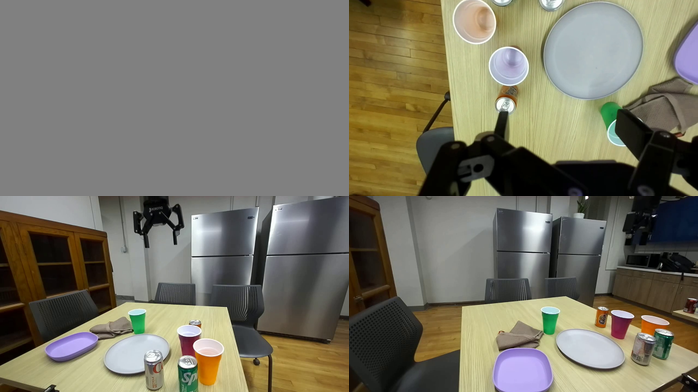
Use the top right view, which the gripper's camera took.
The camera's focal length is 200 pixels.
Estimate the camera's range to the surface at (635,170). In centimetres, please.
8.2cm
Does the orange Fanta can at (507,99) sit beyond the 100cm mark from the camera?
Nope
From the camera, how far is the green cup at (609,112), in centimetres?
56.0cm
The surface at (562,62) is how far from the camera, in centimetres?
56.3cm
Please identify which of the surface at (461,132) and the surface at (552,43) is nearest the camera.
The surface at (552,43)
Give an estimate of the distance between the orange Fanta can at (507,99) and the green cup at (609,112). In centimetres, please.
28.8cm
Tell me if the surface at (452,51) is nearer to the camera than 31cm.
Nope
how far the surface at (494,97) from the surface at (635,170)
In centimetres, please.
55.4cm
